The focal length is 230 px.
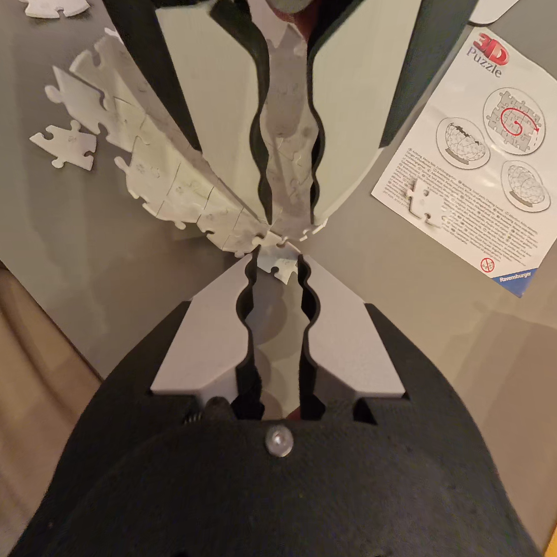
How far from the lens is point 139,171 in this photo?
0.416 ft

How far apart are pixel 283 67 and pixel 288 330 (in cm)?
16.6

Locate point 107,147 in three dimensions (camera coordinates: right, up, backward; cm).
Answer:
(-11.8, 9.0, -16.1)

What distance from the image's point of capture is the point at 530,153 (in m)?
0.209

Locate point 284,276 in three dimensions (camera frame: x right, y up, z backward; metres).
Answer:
(0.004, 0.002, -0.162)

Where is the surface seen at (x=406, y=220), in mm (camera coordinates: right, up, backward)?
(101, 46, -186)

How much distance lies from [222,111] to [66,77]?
0.079 m

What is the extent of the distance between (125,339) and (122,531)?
0.436 feet

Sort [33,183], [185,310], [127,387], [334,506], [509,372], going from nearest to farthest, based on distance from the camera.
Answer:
[334,506]
[127,387]
[185,310]
[33,183]
[509,372]

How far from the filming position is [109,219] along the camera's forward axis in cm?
15.6

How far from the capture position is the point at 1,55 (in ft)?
0.520

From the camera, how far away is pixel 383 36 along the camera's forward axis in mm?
64

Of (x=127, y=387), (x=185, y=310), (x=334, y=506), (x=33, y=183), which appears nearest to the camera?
(x=334, y=506)

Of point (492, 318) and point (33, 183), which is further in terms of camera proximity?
point (492, 318)

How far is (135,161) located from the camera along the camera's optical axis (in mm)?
125

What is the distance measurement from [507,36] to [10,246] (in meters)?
0.441

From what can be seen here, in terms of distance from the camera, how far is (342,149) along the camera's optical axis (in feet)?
0.298

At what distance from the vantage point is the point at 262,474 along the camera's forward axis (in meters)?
0.045

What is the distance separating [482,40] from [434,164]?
0.457 ft

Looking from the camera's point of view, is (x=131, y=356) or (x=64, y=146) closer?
(x=131, y=356)

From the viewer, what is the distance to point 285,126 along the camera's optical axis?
0.529 feet

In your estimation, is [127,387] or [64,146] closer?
[127,387]

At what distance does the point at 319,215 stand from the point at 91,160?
158 mm
